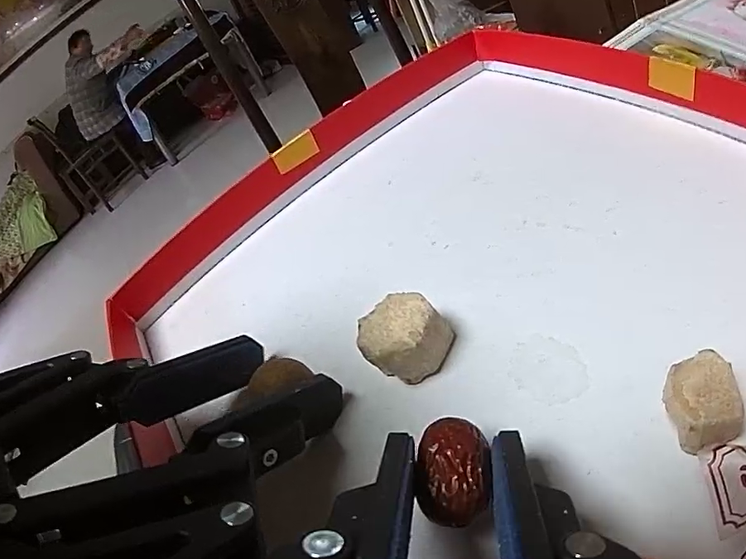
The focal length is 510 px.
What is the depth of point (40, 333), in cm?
224.2
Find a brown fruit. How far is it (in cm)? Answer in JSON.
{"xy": [452, 449], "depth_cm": 11.8}
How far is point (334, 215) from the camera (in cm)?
23.7
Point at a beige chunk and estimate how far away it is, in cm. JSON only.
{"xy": [700, 393], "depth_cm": 11.7}
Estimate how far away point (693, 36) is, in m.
0.267
